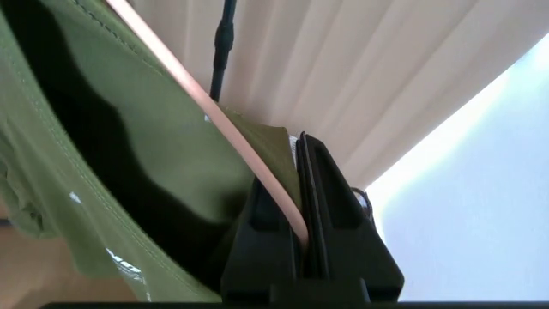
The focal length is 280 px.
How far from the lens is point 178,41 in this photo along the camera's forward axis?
2.386ft

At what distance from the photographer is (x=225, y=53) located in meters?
0.535

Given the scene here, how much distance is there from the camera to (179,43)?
73.3 centimetres
